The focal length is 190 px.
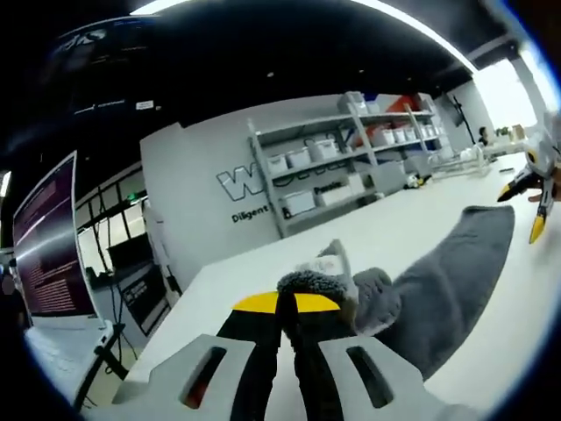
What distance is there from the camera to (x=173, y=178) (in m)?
2.331

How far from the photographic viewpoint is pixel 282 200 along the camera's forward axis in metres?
2.440

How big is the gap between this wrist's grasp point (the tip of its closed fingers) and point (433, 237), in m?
0.459

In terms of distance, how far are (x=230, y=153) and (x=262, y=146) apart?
504mm

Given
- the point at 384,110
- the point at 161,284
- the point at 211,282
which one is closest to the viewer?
the point at 211,282

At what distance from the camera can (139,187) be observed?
2683 mm

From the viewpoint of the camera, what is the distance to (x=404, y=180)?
2.123m

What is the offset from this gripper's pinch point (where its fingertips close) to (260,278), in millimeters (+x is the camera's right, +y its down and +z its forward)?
(-73, 166, 433)

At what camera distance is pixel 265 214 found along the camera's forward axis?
2705 millimetres

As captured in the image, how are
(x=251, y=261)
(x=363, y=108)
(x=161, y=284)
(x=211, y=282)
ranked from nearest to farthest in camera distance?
(x=211, y=282)
(x=251, y=261)
(x=161, y=284)
(x=363, y=108)

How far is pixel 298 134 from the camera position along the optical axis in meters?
2.687

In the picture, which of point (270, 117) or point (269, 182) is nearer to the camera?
point (269, 182)

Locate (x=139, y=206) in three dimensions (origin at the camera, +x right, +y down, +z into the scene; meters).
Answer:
(-2.679, -0.060, 2.682)

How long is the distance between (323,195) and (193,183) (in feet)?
6.012

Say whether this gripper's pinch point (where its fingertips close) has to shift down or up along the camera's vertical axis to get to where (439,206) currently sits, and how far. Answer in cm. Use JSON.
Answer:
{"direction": "up", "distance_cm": 6.3}

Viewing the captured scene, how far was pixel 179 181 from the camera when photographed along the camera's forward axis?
7.746 feet

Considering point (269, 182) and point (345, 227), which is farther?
point (269, 182)

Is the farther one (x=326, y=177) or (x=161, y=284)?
(x=326, y=177)

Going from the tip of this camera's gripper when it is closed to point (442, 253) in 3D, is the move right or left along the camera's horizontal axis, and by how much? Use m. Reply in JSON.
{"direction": "right", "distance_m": 0.315}

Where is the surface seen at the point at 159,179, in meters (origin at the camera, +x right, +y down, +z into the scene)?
(-1.817, -0.444, 2.252)

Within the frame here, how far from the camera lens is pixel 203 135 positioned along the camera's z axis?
2.514 metres

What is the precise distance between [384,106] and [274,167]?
3.235 metres

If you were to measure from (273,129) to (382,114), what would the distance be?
1916 mm

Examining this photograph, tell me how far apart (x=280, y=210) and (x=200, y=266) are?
4.627 ft

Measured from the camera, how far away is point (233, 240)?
2575mm

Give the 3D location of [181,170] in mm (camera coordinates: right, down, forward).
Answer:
(-1512, -572, 2379)

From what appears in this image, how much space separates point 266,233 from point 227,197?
0.765 meters
